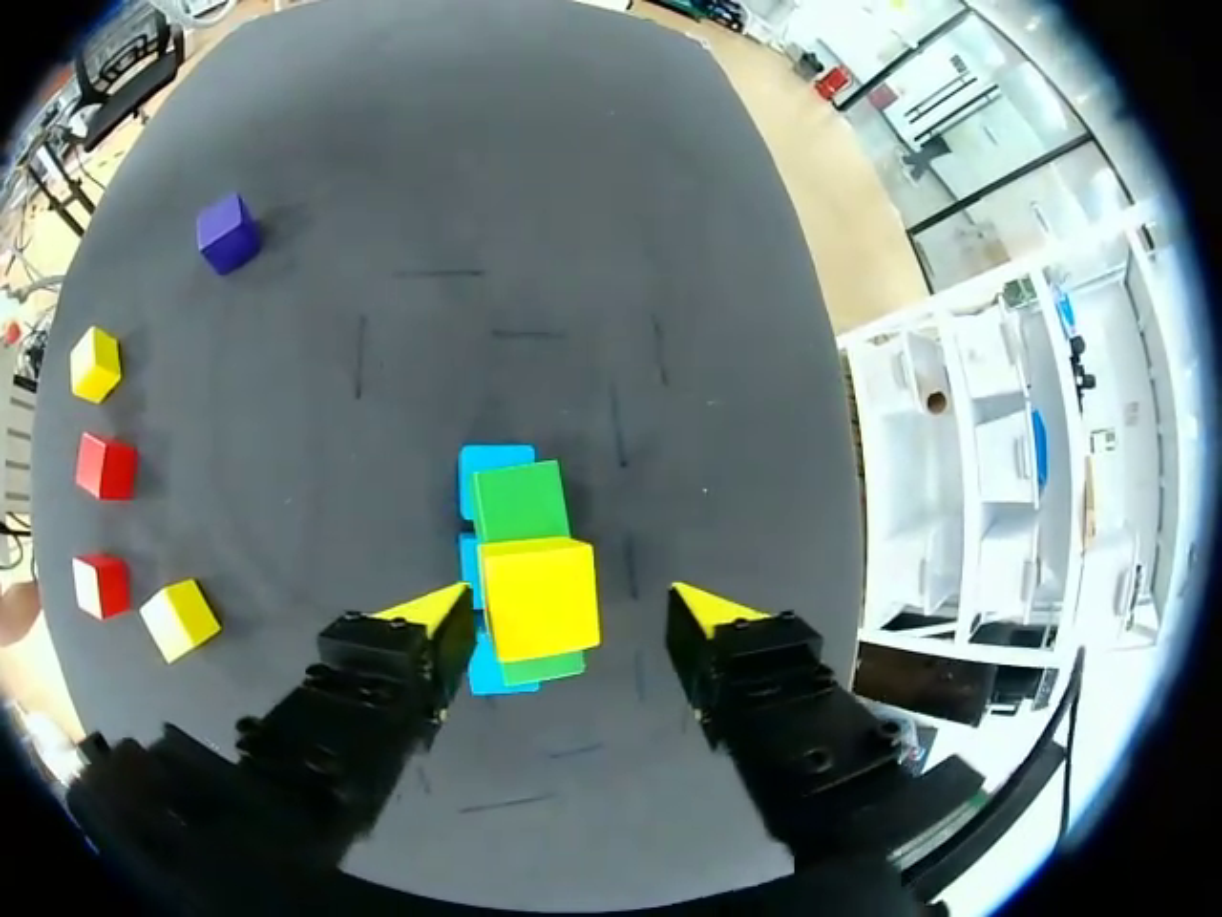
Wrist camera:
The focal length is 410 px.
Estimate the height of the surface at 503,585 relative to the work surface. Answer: Measured up from the work surface, the surface at 503,585 is at 3.5 inches.
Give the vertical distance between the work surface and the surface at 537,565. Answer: The surface at 537,565 is 3.5 inches above the work surface.
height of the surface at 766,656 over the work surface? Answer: The surface at 766,656 is 5.3 inches above the work surface.
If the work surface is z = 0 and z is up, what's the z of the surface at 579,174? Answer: The surface at 579,174 is 0.0 inches above the work surface.
